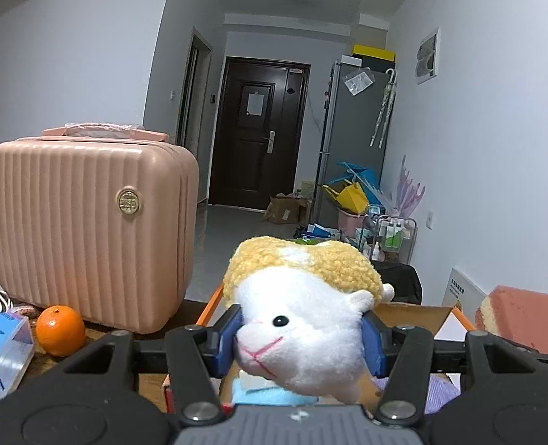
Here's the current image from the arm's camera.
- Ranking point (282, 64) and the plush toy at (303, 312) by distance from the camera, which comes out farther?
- Point (282, 64) is more distant.
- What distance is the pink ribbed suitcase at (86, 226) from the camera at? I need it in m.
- Roughly 0.352 meters from the viewpoint.
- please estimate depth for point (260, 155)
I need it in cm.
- Looks like 467.5 centimeters.
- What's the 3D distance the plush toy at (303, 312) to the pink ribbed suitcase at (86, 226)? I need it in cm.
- Best guess: 32.1 centimeters.
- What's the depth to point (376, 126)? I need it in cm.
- It's about 279.2 centimeters away.
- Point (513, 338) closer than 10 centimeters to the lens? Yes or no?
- no
